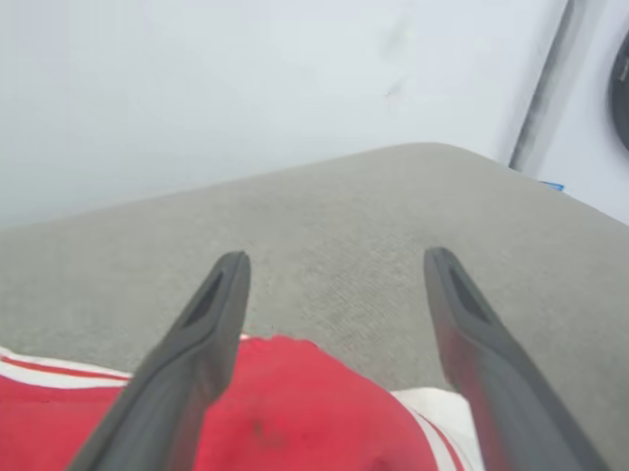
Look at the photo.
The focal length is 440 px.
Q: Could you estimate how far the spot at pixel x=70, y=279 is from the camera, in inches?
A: Seen from the camera, the spot at pixel x=70, y=279 lies at a depth of 13 in.
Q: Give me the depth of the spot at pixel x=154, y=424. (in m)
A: From the lens, the spot at pixel x=154, y=424 is about 0.07 m away.
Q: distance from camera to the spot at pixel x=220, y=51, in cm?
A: Seen from the camera, the spot at pixel x=220, y=51 lies at a depth of 57 cm.
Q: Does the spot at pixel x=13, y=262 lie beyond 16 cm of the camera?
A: yes
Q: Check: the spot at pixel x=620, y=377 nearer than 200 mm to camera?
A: no
